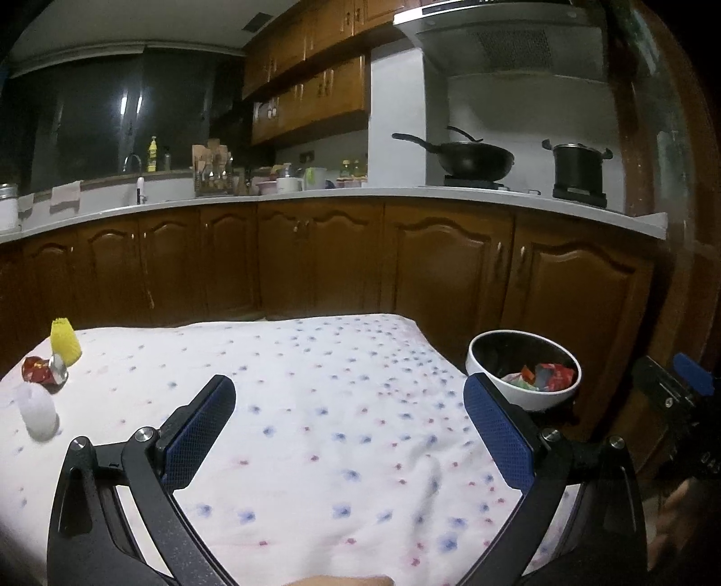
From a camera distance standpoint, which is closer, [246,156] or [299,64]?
[299,64]

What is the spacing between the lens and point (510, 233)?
2.198ft

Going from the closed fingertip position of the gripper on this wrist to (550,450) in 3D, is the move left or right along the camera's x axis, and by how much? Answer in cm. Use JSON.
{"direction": "right", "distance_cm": 5.8}

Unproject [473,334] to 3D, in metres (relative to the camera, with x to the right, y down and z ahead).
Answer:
(0.401, 0.121, 0.815)

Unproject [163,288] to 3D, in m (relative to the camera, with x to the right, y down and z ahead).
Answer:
(-0.962, -0.043, 1.230)

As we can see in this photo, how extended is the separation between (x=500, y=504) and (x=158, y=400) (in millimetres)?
409

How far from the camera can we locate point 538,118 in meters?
0.86

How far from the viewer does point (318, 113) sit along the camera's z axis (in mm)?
1410

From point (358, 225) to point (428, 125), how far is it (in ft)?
1.97

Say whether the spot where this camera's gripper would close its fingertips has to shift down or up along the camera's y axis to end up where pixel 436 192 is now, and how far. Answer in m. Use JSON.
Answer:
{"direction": "up", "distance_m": 0.352}

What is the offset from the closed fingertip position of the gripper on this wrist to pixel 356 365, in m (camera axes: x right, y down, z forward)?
(0.014, 0.069, 0.281)

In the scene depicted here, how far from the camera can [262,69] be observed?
153.1 cm

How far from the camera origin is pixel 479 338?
1.442ft

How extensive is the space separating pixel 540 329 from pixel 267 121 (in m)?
2.16

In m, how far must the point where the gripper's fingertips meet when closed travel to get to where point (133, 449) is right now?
0.10

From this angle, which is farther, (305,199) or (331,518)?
(305,199)

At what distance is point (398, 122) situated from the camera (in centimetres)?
112.8

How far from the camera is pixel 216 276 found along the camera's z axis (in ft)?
4.76

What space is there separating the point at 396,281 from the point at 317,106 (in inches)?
48.67

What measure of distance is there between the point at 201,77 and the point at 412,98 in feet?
5.94

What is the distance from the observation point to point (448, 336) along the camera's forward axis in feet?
2.90

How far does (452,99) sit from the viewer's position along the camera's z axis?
1130 mm

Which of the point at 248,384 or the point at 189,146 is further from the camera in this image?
the point at 189,146

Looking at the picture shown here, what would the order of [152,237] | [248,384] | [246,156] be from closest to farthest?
[248,384], [152,237], [246,156]

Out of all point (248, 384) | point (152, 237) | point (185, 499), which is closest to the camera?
point (185, 499)

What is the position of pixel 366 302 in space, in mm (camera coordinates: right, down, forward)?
(74, 23, 1110)

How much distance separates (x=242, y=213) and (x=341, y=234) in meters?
0.72
